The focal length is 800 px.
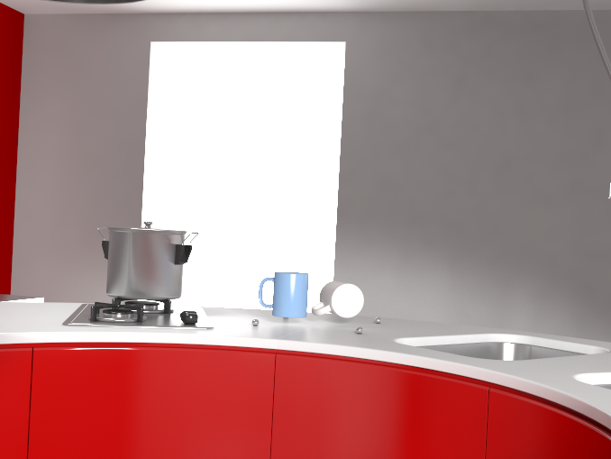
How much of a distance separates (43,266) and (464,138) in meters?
3.13

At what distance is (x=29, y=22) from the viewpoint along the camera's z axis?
5.94 metres

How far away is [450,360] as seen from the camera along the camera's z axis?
4.56 ft

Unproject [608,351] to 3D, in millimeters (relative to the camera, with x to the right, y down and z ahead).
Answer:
(637, 256, 1646)

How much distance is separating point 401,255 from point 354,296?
3404 millimetres

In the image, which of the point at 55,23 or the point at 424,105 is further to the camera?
the point at 55,23

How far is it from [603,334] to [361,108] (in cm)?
212

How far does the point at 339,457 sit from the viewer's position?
151 centimetres

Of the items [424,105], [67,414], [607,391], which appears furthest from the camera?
[424,105]

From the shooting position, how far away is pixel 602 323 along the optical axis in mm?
4887

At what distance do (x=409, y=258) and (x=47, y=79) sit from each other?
292cm

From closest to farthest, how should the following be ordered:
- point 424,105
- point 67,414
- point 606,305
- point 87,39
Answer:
1. point 67,414
2. point 606,305
3. point 424,105
4. point 87,39

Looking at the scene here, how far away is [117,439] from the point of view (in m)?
1.57

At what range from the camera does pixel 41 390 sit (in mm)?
1514

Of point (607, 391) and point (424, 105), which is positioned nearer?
point (607, 391)

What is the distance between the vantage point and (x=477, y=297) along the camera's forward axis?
5.09 meters

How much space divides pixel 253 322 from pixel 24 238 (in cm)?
456

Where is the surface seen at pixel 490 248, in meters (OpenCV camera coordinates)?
(1.19, 0.12, 5.07)

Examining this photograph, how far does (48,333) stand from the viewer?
4.99 ft

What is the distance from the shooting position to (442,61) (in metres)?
5.18

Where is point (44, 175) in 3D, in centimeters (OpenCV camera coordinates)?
(-188, -39, 588)

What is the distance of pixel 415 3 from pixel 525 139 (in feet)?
3.64

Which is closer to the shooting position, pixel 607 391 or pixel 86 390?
pixel 607 391
